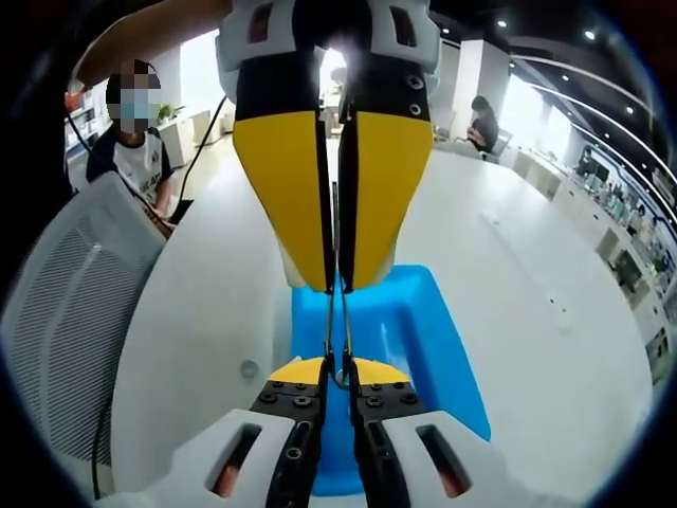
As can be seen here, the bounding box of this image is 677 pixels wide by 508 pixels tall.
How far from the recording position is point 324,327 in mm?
199

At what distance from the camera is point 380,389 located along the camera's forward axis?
7.5cm

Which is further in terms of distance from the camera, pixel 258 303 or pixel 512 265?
pixel 512 265

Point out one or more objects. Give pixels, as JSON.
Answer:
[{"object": "white mesh-backed office chair", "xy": [63, 307]}]

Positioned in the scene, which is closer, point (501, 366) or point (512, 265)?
point (501, 366)

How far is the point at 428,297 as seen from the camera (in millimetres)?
184

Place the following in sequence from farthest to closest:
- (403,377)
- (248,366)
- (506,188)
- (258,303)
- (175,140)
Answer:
(175,140)
(506,188)
(258,303)
(248,366)
(403,377)

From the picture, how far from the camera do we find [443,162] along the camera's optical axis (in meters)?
0.619

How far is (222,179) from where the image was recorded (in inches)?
16.97

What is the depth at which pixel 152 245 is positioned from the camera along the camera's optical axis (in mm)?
250

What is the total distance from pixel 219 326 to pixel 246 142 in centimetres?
19.9

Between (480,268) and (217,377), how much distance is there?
1.122ft

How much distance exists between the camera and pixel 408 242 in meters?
0.303

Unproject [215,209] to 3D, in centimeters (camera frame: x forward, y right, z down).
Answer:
(34.0, -21.8, -8.7)

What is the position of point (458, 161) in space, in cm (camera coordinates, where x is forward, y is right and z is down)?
(66.6, 41.8, -34.7)

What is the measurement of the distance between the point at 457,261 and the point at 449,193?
234mm

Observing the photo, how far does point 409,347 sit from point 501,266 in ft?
0.721

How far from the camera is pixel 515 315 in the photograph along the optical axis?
0.709ft
